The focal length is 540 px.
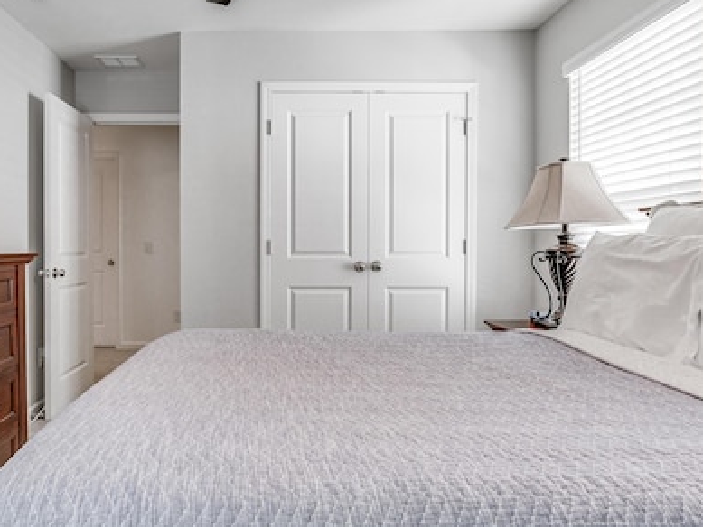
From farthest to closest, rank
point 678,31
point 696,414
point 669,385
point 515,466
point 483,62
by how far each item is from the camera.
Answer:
point 483,62, point 678,31, point 669,385, point 696,414, point 515,466

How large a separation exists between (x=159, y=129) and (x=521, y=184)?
3.63 metres

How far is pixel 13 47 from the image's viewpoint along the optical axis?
2935mm

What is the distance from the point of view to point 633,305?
169 centimetres

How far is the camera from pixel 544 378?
1.33 metres

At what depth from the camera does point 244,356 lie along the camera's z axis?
1.52 meters

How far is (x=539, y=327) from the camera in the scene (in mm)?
2766

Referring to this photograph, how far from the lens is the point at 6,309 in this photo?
1.93 metres

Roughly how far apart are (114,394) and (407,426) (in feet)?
1.90

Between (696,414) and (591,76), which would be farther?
(591,76)

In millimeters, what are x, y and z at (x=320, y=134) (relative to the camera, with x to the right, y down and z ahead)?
(-215, -829, 3444)

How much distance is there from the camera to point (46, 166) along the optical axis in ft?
10.3

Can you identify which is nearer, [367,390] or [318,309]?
[367,390]

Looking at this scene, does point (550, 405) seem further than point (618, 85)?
No

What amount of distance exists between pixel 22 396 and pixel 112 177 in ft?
12.2

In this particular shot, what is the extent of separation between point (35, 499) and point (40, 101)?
351 centimetres

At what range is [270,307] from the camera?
3425 millimetres

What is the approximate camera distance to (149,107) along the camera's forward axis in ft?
13.2

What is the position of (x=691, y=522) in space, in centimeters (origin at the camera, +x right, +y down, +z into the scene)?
(39, 30, 69)

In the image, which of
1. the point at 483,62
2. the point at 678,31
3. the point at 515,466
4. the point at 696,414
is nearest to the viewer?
the point at 515,466

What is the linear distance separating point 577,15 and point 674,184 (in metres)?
1.24

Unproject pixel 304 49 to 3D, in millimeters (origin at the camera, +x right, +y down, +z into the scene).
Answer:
(-316, -1369, 3411)

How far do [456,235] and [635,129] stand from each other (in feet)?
3.92
